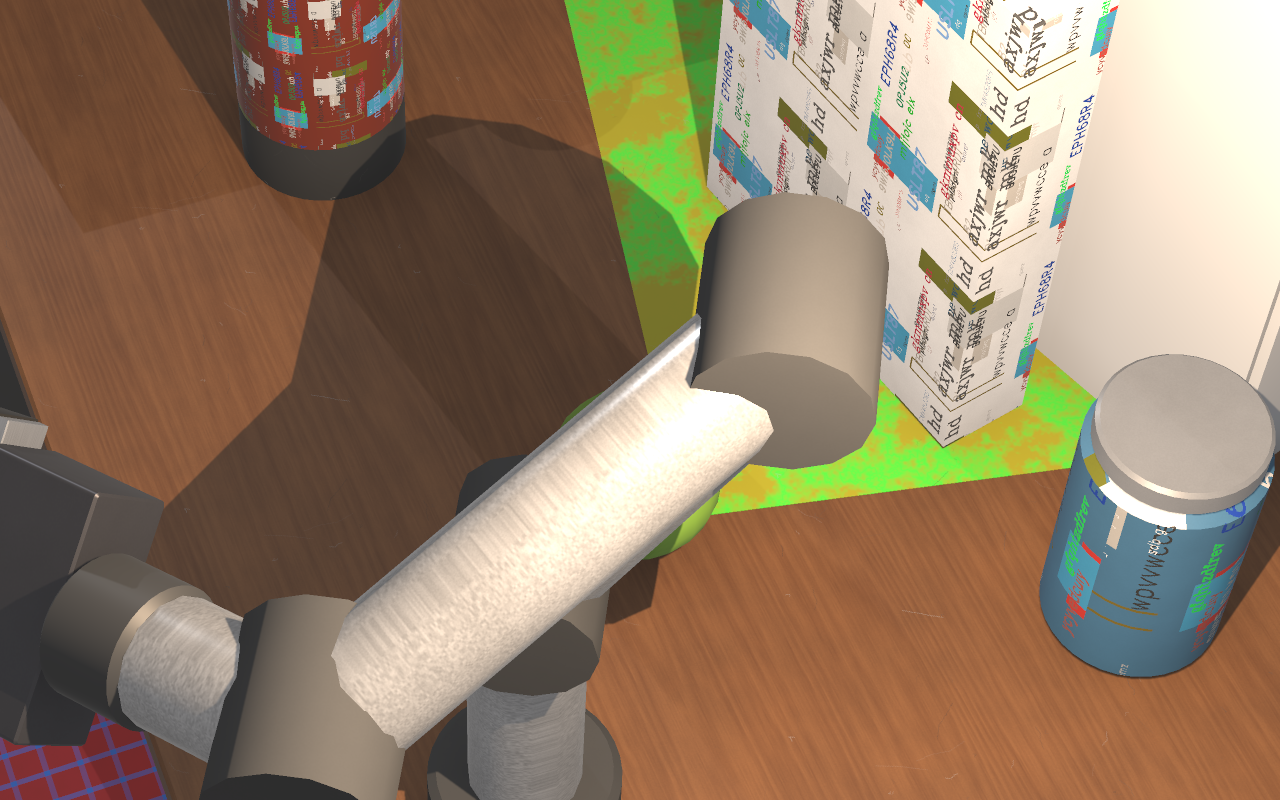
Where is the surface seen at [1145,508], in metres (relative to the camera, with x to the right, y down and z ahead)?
(0.222, 0.048, 1.276)

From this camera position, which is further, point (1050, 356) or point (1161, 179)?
point (1050, 356)

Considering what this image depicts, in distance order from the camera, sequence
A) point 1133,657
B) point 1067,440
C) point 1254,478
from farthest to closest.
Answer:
point 1067,440 > point 1133,657 > point 1254,478

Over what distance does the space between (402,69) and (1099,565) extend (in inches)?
18.07

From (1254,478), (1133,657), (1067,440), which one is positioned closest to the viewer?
(1254,478)

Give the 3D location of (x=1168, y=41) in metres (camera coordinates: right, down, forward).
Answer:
(0.234, -0.159, 1.285)

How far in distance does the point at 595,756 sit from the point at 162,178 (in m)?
0.44

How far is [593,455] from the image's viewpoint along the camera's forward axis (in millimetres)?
1002

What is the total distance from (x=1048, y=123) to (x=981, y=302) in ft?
0.38

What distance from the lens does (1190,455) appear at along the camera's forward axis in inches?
50.17

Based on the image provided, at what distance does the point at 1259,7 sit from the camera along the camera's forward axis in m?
1.23

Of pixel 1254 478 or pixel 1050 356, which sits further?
pixel 1050 356

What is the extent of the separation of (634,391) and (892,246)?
1.384 ft

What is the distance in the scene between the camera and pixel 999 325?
139.5 centimetres

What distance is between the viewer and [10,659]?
106.8cm

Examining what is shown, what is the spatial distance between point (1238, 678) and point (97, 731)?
124.8 centimetres

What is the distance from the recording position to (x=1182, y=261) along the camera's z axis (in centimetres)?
136.2

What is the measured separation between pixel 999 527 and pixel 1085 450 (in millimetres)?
140

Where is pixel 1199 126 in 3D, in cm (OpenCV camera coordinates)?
(25.0, -12.2, 129.9)

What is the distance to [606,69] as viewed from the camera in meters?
1.60

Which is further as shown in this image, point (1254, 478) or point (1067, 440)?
point (1067, 440)

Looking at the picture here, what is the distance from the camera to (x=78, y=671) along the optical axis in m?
1.04

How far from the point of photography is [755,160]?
1.49 m
